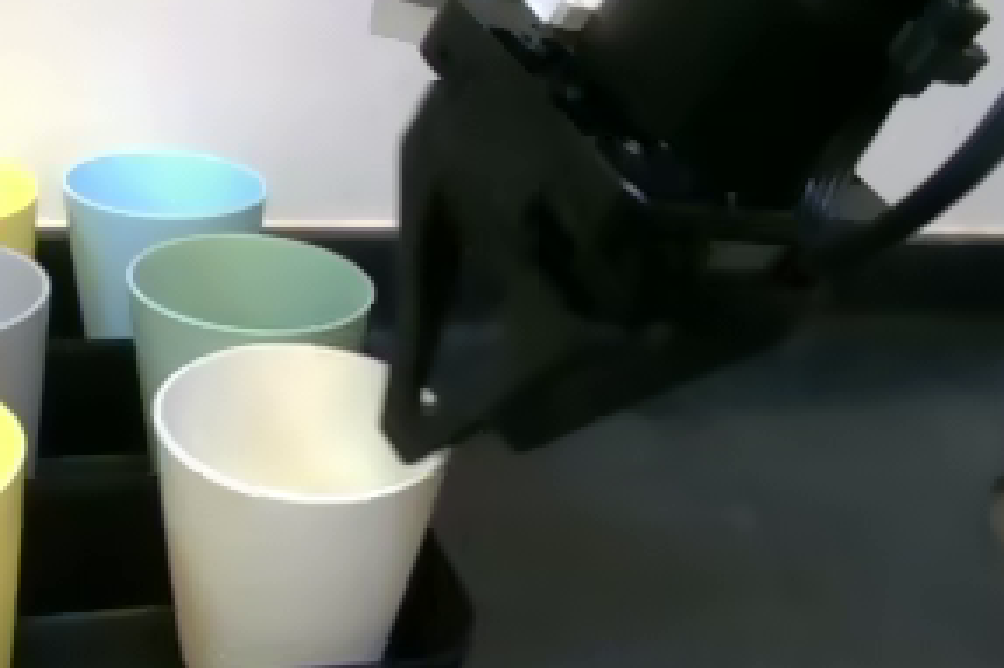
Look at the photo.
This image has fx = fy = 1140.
If you stood in front of the camera, facing it, which way, right or left, would you turn your head to look straight at the green cup at (x=250, y=302)?
Answer: right
Consider two claims. First: the cream cup at (x=285, y=540) is farther from the lens than the green cup at (x=250, y=302). Second: the green cup at (x=250, y=302) is farther from the lens than the cream cup at (x=285, y=540). Which one is wrong, the first claim or the second claim?
Answer: the first claim
